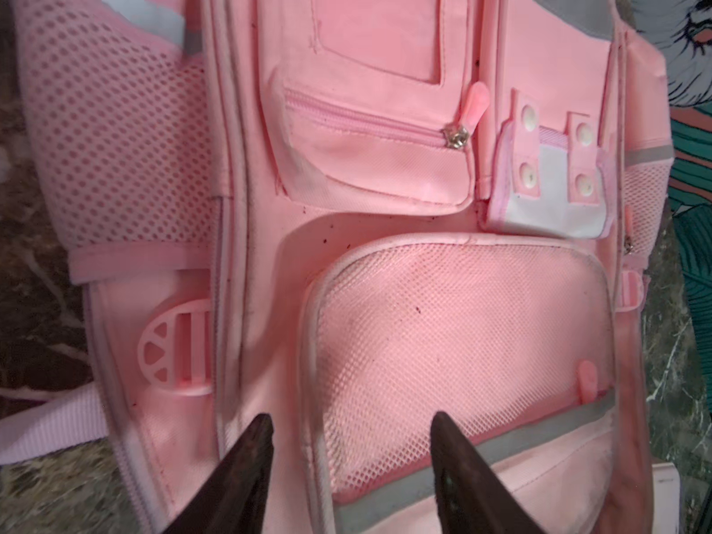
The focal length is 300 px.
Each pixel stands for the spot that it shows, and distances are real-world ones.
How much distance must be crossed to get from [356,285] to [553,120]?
16.4 cm

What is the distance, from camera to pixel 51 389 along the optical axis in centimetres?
11.4

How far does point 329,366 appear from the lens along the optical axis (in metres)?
0.105

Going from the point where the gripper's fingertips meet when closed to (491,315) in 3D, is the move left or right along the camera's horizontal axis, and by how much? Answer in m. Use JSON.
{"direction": "right", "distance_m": 0.069}

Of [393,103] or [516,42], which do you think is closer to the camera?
[393,103]

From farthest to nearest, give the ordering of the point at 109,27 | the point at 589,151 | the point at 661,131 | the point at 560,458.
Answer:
the point at 661,131, the point at 589,151, the point at 560,458, the point at 109,27

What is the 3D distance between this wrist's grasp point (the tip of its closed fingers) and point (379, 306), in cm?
4.1

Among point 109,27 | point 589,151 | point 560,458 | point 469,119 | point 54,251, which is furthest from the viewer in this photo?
point 589,151

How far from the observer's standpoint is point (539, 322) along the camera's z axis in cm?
16.8

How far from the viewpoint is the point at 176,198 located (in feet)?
0.320

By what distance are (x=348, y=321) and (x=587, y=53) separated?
0.756 ft

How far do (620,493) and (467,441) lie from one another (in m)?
0.226

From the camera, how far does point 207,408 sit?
0.104 meters

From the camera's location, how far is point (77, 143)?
8.7 cm

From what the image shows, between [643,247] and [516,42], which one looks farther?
[643,247]

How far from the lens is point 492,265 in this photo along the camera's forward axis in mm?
149

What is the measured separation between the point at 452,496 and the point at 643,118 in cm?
29.1

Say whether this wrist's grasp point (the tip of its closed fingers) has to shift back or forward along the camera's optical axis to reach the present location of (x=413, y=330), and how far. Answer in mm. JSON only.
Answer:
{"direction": "forward", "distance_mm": 29}

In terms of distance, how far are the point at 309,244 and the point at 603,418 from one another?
0.209 metres

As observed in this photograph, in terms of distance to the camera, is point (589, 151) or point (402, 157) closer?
point (402, 157)

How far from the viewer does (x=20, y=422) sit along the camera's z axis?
108 mm

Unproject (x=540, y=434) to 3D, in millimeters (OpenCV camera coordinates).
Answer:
(95, 80, 159)

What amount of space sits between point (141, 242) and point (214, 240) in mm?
23

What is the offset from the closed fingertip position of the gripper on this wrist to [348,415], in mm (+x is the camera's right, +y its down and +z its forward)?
(0, 1, 11)

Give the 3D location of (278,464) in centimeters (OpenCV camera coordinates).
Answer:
(-2.7, 6.4, 10.5)

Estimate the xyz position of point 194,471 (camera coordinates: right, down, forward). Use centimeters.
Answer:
(-5.7, 6.7, 10.6)

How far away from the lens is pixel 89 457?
11.9 centimetres
